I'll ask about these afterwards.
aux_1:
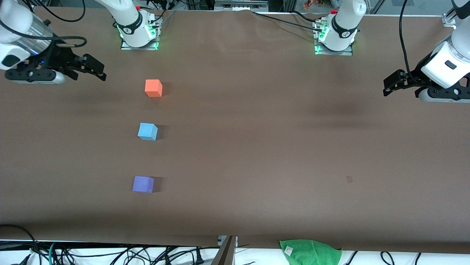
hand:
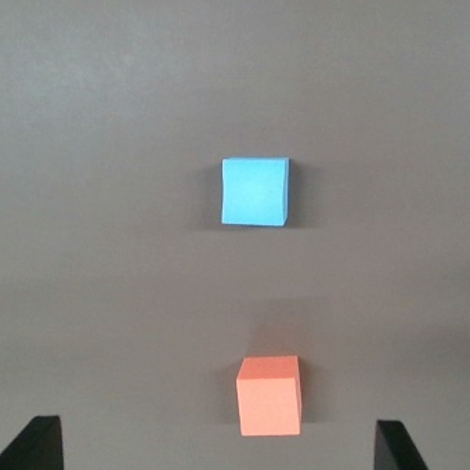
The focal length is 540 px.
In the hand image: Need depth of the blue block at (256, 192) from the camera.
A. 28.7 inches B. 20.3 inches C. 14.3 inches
B
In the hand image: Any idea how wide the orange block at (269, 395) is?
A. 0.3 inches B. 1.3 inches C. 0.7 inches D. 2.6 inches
D
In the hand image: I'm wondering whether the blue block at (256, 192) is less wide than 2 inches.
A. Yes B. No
B
